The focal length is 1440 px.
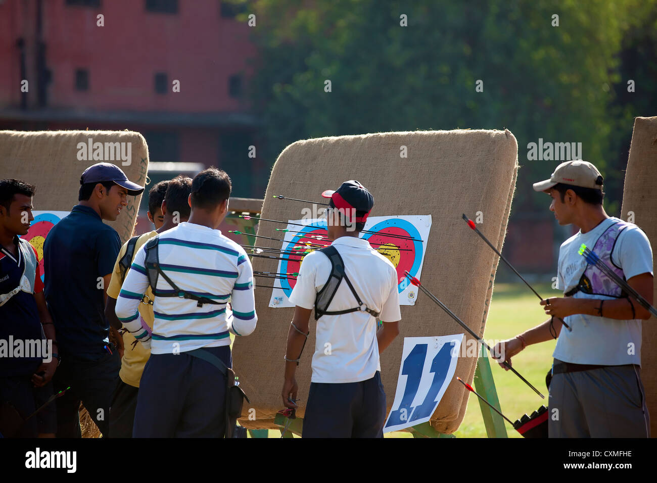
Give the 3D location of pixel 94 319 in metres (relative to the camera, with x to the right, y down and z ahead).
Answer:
(-1.28, 0.43, 7.86)

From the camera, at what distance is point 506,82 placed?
52156mm

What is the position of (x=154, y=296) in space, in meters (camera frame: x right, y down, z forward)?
(-0.81, 0.26, 6.70)

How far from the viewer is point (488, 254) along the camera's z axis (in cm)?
785

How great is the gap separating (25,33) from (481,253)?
40.0m

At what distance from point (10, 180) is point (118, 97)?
141ft

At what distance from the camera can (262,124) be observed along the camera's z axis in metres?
55.4

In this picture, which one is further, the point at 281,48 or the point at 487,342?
the point at 281,48

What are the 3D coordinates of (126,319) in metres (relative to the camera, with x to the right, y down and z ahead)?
(-0.89, 0.34, 6.36)

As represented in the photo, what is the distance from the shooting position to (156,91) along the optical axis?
5131 centimetres

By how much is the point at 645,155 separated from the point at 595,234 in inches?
83.0

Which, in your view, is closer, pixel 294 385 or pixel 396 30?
pixel 294 385

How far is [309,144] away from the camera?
989 cm

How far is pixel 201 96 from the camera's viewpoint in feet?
174

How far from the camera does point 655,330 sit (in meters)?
7.84

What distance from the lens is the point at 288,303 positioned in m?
9.01

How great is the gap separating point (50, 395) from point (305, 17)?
1995 inches

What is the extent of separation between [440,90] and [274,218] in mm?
40956

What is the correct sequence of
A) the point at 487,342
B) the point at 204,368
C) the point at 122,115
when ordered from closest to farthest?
the point at 204,368, the point at 487,342, the point at 122,115

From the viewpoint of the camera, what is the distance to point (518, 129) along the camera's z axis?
167 ft

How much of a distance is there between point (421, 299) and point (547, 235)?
49380 mm

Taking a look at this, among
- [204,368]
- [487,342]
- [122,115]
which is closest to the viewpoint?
[204,368]

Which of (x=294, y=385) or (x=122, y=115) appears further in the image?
(x=122, y=115)
